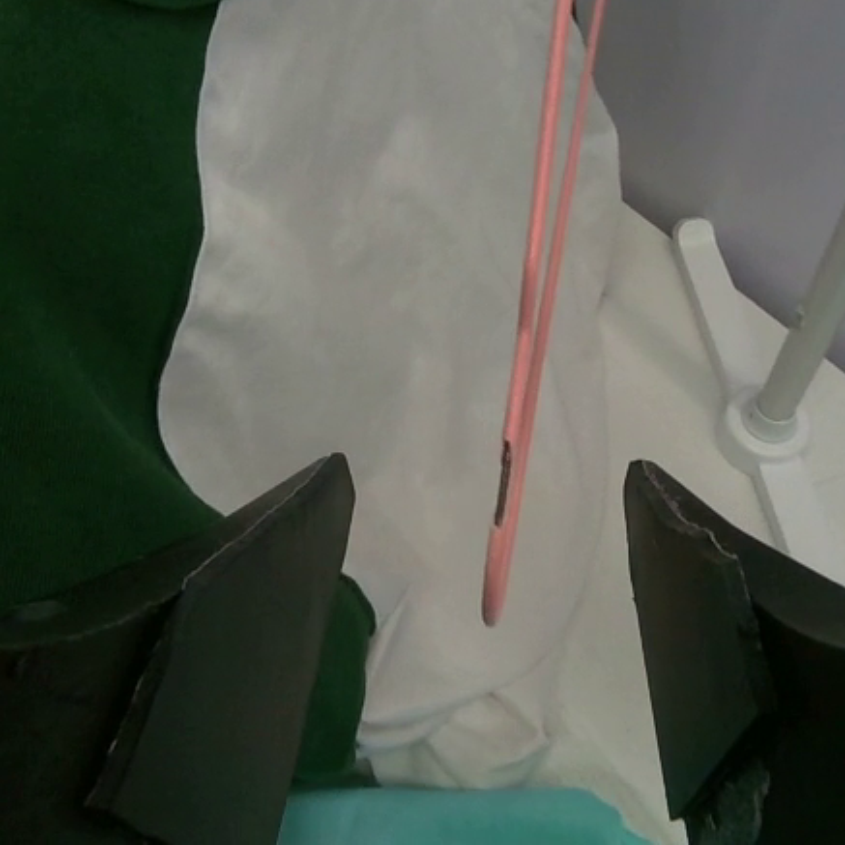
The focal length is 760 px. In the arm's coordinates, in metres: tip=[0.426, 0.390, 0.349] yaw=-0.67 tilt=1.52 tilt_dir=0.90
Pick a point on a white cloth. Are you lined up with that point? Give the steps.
White cloth: at (383, 207)
Going straight down, the gripper lands at: (502, 753)
Gap right in the image ≈ -0.052 m
Gap up in the image ≈ 0.177 m
Image right, in the arm's axes = (cos(yaw), sin(yaw)) = (cos(-0.67), sin(-0.67)) = (0.784, -0.621)
Image up, in the arm's axes = (-sin(yaw), cos(yaw)) = (0.621, 0.784)
Move = gap right × image right + gap up × image up = -0.052 × (0.784, -0.621) + 0.177 × (0.621, 0.784) = (0.069, 0.171) m
Target = tip + move = (0.426, 0.390) + (0.069, 0.171) = (0.495, 0.561) m
Distance to move = √(0.069² + 0.171²) = 0.184 m
Lined up (within 0.02 m)? 0.184 ≥ 0.02, so no
